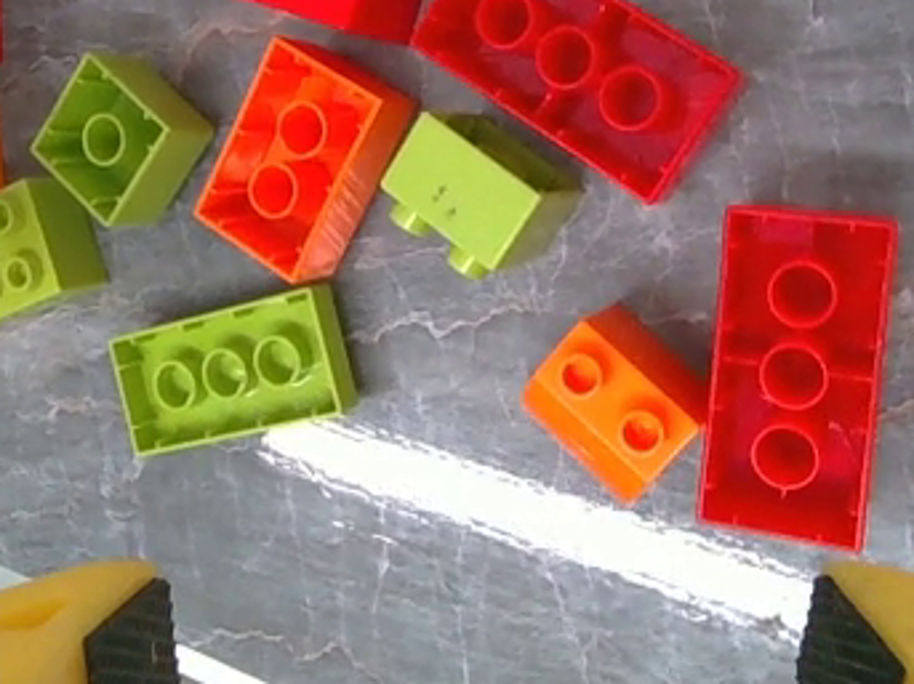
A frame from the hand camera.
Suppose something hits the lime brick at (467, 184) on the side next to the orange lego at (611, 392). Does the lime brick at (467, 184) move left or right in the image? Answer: left
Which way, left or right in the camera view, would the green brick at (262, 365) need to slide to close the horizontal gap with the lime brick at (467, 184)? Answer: right
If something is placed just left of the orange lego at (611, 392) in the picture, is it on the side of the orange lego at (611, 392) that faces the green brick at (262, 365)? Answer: yes
